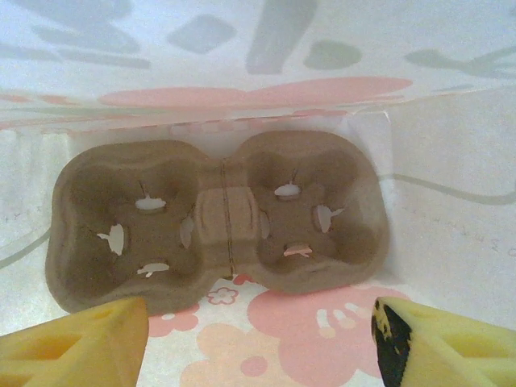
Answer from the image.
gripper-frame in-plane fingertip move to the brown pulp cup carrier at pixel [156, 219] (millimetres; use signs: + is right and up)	[-73, -45]
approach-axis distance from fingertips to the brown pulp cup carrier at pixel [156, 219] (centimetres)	12.9
